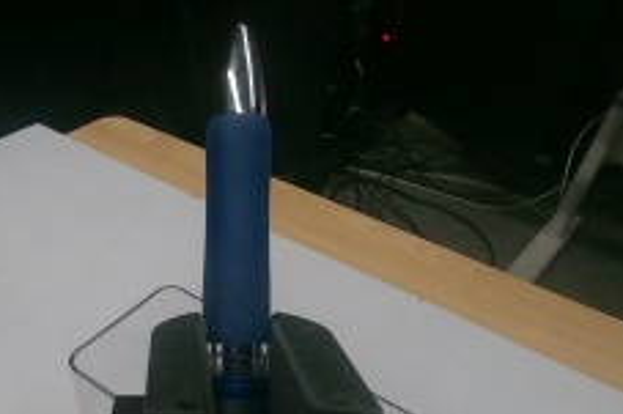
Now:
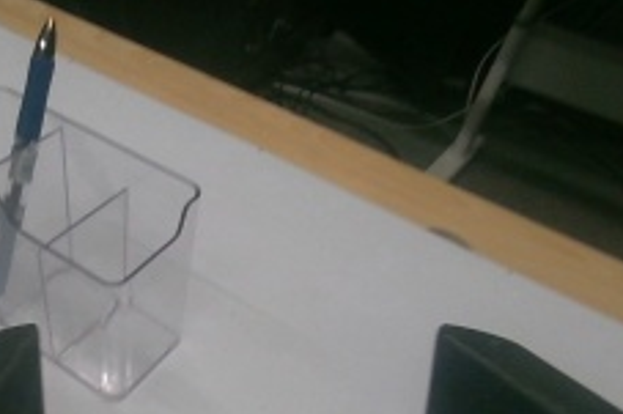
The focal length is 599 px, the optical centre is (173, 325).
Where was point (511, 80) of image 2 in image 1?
[612, 160]
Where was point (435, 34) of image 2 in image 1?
[521, 115]
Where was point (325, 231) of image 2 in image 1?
[523, 410]
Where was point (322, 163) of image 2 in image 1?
[486, 307]
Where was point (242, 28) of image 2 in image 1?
[319, 118]
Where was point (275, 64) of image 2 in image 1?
[350, 149]
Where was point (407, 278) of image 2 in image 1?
out of view
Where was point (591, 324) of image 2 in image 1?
out of view
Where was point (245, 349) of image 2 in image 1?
out of view
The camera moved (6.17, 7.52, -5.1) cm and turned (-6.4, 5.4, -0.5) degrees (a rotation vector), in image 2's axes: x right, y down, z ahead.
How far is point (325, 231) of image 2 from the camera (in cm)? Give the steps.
Match in image 1: (523, 410)
Lens distortion: small
Without the rotation = (523, 410) rotated by (6.4, -5.4, 0.5) degrees = (448, 343)
Disparity in x = 448 − 325 = 123 px
Pixels from centre = 448 − 173 = 275 px
Depth = (focal length × move right − pixels from centre × move ahead) / disparity = (599 × 6.17 − 275 × (-5.1)) / 123 = (3695.83 − (-1402.5)) / 123 = 5098.33 / 123 = 41.4 cm
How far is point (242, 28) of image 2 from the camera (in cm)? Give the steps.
Match in image 1: (319, 118)
Lens distortion: small
Without the rotation = (319, 118) rotated by (6.4, -5.4, 0.5) degrees = (268, 46)
Disparity in x = 268 − 242 = 26 px
Pixels from centre = 268 − 173 = 95 px
Depth = (focal length × move right − pixels from centre × move ahead) / disparity = (599 × 6.17 − 95 × (-5.1)) / 26 = (3695.83 − (-484.5)) / 26 = 4180.33 / 26 = 160.8 cm
